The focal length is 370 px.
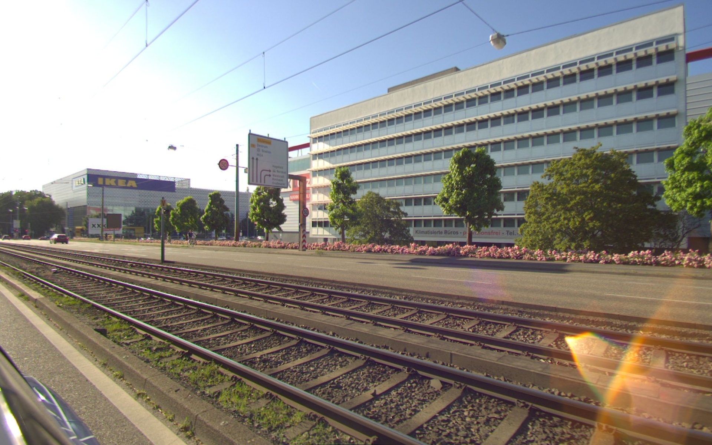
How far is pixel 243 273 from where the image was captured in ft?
45.8

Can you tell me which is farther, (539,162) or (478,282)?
(539,162)

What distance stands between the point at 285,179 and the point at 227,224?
2268cm

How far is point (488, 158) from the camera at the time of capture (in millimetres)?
22159

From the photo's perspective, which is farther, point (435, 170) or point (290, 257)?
point (435, 170)

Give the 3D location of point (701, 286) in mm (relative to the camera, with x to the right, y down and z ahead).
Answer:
(10082, 1813, 10642)

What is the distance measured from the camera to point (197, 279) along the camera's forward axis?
13.3 meters

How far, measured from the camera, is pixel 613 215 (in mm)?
27583

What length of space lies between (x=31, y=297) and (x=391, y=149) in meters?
58.9

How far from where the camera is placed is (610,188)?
28761 millimetres

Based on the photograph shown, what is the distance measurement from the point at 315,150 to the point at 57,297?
69.1 m

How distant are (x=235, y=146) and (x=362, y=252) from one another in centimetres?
2363

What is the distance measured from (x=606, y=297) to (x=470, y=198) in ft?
45.5

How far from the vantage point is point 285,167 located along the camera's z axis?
27.8m

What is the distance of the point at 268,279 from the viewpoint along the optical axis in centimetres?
1254

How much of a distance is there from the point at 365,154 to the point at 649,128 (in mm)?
40323

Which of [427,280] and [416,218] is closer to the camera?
[427,280]

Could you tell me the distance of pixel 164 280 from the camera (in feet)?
42.0

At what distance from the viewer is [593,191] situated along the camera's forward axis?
1135 inches

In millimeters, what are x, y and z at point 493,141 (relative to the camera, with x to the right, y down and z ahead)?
(19668, -10643, 51105)

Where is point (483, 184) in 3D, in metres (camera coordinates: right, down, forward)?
(8.51, -2.30, 23.78)

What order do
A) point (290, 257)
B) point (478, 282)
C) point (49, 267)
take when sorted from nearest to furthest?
point (478, 282), point (49, 267), point (290, 257)

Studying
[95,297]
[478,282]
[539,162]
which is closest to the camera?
[95,297]
